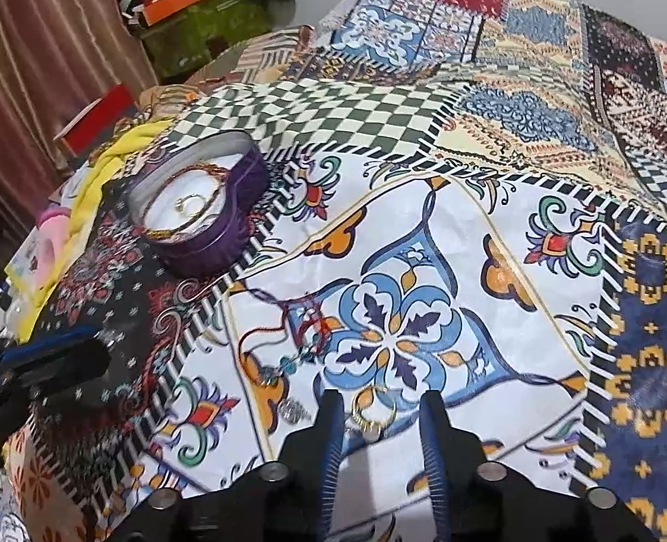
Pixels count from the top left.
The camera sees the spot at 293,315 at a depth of 0.19 metres.
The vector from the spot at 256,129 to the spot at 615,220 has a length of 0.26 metres.
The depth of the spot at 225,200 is 0.20 metres.
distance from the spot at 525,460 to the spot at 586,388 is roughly 0.04 metres
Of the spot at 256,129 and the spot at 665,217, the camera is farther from the spot at 256,129.
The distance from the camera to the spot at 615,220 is 0.16 metres.
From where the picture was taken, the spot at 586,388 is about 0.12 metres away.
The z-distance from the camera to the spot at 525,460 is 0.12 metres.
